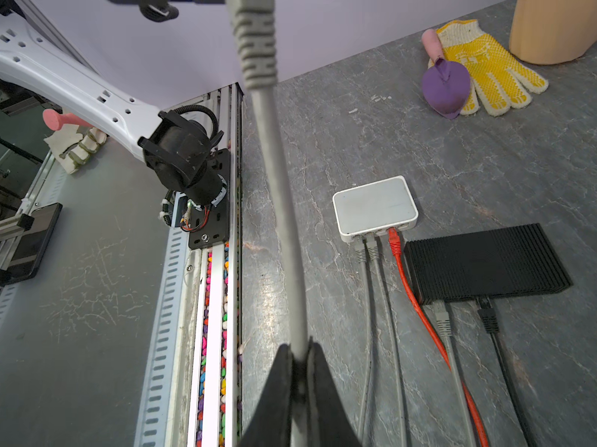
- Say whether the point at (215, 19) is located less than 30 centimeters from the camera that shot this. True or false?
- false
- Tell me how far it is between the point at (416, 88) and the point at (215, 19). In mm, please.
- 427 millimeters
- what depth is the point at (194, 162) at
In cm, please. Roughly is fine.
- 36 centimeters
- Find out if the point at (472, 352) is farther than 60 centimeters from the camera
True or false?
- false
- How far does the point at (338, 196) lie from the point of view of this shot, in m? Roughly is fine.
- 0.37 meters
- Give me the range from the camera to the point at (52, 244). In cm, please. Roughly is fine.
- 53 centimeters
